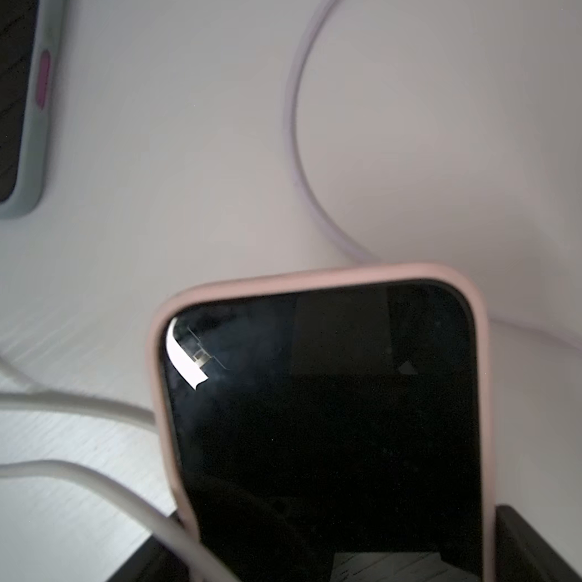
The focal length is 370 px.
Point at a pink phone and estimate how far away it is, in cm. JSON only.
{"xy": [320, 376], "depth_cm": 9.1}
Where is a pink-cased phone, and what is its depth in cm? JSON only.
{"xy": [368, 275], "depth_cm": 8.9}
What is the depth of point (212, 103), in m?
0.16
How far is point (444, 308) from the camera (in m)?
0.09
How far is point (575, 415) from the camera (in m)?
0.17
